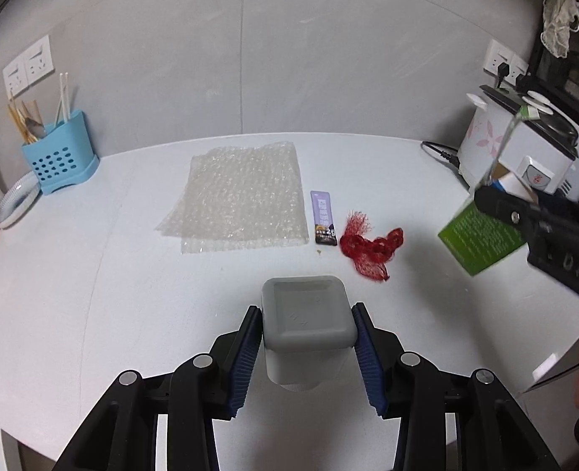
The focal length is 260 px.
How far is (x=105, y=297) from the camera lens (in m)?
0.24

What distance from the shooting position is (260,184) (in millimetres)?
380

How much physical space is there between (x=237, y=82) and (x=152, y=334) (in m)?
0.43

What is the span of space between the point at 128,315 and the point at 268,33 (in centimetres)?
47.0

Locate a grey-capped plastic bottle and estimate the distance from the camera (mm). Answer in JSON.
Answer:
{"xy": [307, 311], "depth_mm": 101}

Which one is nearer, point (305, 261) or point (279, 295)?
point (279, 295)

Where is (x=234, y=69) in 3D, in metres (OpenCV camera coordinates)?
(-0.103, -0.301, 0.391)

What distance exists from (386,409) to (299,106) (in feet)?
1.66

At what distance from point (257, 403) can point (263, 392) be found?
0.039ft

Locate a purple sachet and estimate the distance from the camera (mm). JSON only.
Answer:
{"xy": [323, 218], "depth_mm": 340}

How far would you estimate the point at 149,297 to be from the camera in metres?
0.25

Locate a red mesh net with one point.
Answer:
[370,248]

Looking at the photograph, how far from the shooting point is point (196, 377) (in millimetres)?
67

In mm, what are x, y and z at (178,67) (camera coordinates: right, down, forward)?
(-206, -308, 365)

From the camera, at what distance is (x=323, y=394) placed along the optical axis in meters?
0.20

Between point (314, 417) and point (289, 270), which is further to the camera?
point (289, 270)

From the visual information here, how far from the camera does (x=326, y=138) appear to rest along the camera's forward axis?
49.0 cm

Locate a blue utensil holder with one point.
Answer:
(58,160)

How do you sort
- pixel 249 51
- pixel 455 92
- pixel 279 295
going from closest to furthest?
pixel 279 295, pixel 249 51, pixel 455 92

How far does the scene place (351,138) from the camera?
0.50m

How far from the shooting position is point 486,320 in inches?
9.56
